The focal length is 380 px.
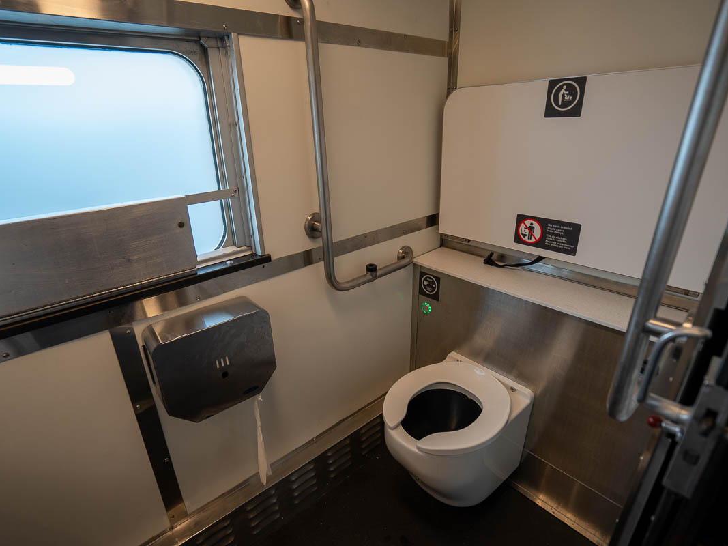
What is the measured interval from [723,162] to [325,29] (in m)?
1.17

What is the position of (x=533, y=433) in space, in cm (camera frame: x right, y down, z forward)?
(66, 63, 149)

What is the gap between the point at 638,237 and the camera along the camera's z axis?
118 cm

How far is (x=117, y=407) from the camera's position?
1.04m

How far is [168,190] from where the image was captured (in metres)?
1.08

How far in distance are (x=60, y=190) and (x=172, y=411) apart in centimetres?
64

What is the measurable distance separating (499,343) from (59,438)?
4.80ft

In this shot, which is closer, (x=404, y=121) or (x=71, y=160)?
(x=71, y=160)

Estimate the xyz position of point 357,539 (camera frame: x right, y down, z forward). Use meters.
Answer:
(-0.03, 1.01, 1.43)

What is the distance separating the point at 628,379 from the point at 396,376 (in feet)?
4.50

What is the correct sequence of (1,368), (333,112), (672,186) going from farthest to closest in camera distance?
1. (333,112)
2. (1,368)
3. (672,186)

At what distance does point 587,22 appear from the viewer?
1217 mm

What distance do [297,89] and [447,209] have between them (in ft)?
2.66

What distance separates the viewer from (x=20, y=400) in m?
0.89

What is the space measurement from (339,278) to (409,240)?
0.41 meters

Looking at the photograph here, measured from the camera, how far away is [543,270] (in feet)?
5.01

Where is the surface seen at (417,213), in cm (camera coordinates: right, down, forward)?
(24, -26, 169)

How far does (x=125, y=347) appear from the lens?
1.01 metres

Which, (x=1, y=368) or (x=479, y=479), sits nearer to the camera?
(x=1, y=368)

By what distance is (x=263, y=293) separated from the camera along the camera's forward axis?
49.7 inches

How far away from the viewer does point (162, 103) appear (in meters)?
1.03

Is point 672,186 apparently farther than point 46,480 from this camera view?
No

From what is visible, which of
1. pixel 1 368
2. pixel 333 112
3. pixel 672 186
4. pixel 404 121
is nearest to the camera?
pixel 672 186
